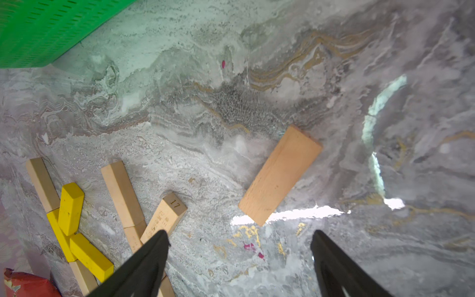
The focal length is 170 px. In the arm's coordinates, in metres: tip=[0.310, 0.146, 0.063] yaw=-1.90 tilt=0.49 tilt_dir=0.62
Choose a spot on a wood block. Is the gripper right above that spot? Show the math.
Wood block: pixel (280, 177)
Spot straight below the gripper: (257, 207)
Gap right in the image ≈ 0.016 m
Gap up in the image ≈ 0.025 m
Image right, in the arm's axes = (cos(yaw), sin(yaw)) = (cos(-1.90), sin(-1.90)) = (-0.323, -0.946)
Image up, in the arm's axes = (-sin(yaw), cos(yaw)) = (0.946, -0.323)
Move = gap right * image right + gap up * image up = 0.016 * (-0.323, -0.946) + 0.025 * (0.946, -0.323) = (0.018, -0.023) m
Goal = tip + move = (0.310, 0.146) + (0.018, -0.023) = (0.328, 0.123) m
Length of the move = sqrt(0.018^2 + (-0.023)^2) = 0.029 m
Lined up (within 0.02 m)? 0.029 >= 0.02, so no
